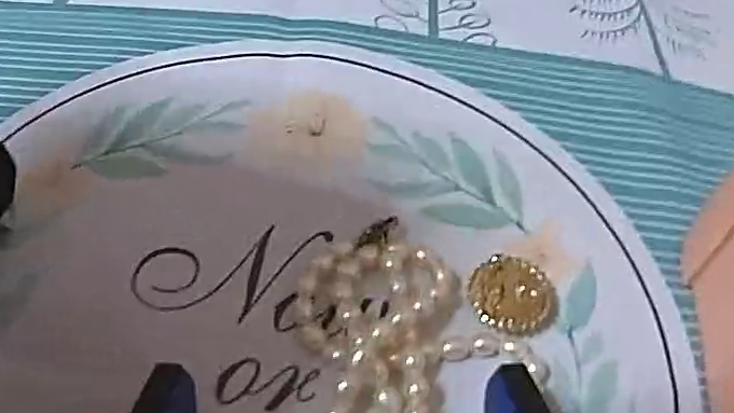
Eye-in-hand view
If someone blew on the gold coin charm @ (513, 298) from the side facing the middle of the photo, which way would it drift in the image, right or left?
right
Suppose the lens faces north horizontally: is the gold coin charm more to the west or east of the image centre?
east
